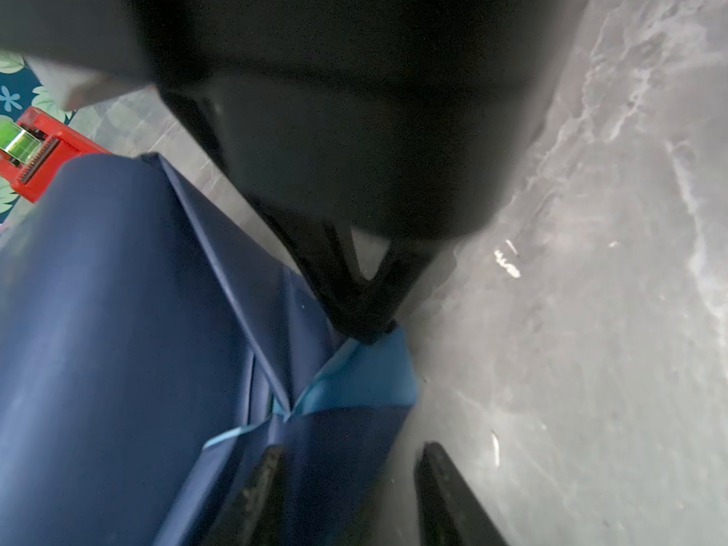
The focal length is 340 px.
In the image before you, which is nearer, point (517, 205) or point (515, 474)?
point (515, 474)

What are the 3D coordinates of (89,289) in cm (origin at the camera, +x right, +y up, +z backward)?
(-6.9, -0.4, -8.4)

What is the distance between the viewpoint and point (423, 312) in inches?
4.92

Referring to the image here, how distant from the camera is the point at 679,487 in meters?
0.081

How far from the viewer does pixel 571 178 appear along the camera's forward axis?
121 mm

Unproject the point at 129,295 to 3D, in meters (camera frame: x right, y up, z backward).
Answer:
(-0.062, -0.005, -0.089)

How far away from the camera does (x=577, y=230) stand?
11.3 cm

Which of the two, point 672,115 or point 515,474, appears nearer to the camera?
point 515,474

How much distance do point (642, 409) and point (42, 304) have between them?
0.497ft

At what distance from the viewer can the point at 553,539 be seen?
0.282ft

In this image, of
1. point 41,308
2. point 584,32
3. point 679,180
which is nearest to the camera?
point 41,308

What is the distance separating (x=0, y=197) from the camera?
1.449 ft

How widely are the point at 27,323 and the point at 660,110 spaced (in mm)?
196

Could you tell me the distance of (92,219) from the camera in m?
0.089

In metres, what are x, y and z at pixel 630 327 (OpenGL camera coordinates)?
(0.073, -0.014, -0.097)

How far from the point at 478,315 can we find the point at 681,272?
0.179ft

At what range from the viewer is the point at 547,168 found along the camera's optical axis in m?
0.127

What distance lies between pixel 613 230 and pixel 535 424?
6.1 centimetres

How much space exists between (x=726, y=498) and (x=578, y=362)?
35mm

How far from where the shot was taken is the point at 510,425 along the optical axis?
0.325 ft

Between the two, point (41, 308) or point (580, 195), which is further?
point (580, 195)

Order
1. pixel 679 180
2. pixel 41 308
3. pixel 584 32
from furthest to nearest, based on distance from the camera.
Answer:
1. pixel 584 32
2. pixel 679 180
3. pixel 41 308

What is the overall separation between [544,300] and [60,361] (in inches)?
5.11
